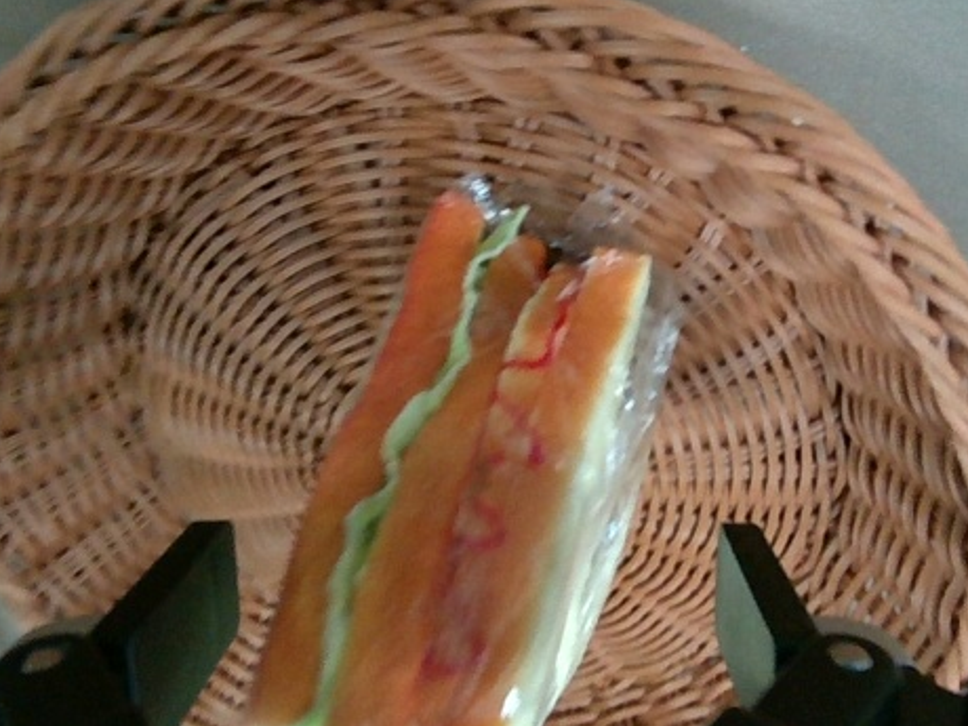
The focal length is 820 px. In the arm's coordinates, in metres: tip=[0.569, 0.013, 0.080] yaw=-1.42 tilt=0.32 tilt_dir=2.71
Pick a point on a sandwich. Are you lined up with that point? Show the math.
Sandwich: at (476, 495)
Where the gripper would land: (483, 533)
Offset right in the image ≈ 0.000 m
Offset up in the image ≈ 0.012 m
Image right, in the arm's axes = (cos(yaw), sin(yaw)) = (cos(-1.42), sin(-1.42)) = (0.150, -0.989)
Image up, in the arm's axes = (-sin(yaw), cos(yaw)) = (0.989, 0.150)
Move = offset right × image right + offset up × image up = 0.000 × (0.150, -0.989) + 0.012 × (0.989, 0.150) = (0.012, 0.002) m
New position = tip + move = (0.569, 0.013) + (0.012, 0.002) = (0.581, 0.015) m
Distance to move = √(0.012² + 0.002²) = 0.012 m
Lined up (within 0.02 m)? 0.012 < 0.02, so yes
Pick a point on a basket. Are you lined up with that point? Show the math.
Basket: at (247, 177)
Where the gripper would land: (483, 533)
Offset right in the image ≈ -0.080 m
Offset up in the image ≈ 0.049 m
Image right, in the arm's axes = (cos(yaw), sin(yaw)) = (cos(-1.42), sin(-1.42)) = (0.150, -0.989)
Image up, in the arm's axes = (-sin(yaw), cos(yaw)) = (0.989, 0.150)
Move = offset right × image right + offset up × image up = -0.080 × (0.150, -0.989) + 0.049 × (0.989, 0.150) = (0.036, 0.086) m
New position = tip + move = (0.569, 0.013) + (0.036, 0.086) = (0.605, 0.099) m
Distance to move = √(0.036² + 0.086²) = 0.093 m
Lined up (within 0.02 m)? 0.093 ≥ 0.02, so no
